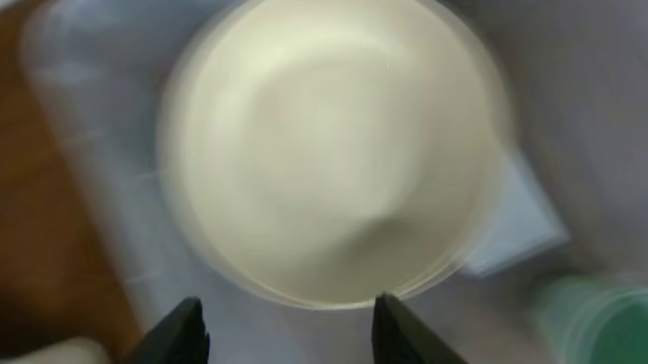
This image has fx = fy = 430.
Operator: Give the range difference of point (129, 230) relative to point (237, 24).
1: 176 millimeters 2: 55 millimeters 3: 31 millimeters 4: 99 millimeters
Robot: 4: 99 millimeters
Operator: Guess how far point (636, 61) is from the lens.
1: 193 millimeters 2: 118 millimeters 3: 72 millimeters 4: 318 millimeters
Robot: 4: 318 millimeters
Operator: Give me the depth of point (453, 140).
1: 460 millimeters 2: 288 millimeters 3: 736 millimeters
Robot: 2: 288 millimeters
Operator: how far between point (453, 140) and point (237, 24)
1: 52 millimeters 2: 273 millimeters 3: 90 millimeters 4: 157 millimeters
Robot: 4: 157 millimeters
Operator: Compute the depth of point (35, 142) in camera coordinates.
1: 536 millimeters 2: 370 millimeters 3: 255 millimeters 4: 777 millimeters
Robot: 2: 370 millimeters
